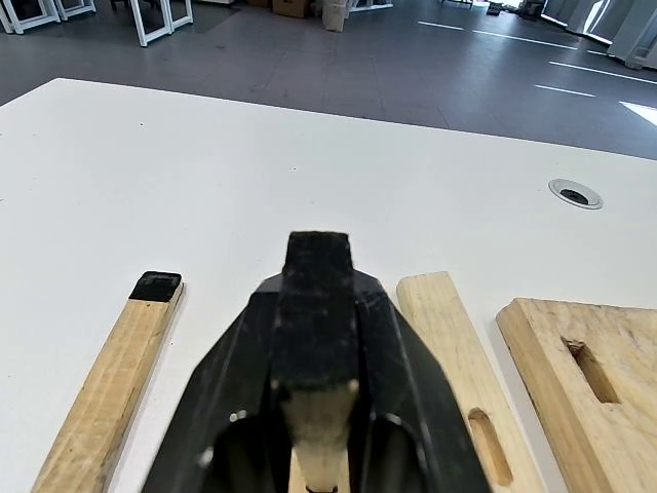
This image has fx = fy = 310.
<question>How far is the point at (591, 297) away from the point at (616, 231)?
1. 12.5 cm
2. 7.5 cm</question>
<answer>1</answer>
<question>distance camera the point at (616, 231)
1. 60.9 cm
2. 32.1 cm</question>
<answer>2</answer>
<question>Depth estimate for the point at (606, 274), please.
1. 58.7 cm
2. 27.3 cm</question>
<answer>2</answer>
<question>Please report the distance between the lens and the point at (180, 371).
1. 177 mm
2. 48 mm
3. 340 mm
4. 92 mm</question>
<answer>1</answer>
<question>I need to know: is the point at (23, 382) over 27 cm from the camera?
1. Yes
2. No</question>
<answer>2</answer>
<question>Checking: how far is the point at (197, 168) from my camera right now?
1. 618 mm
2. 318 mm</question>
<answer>2</answer>
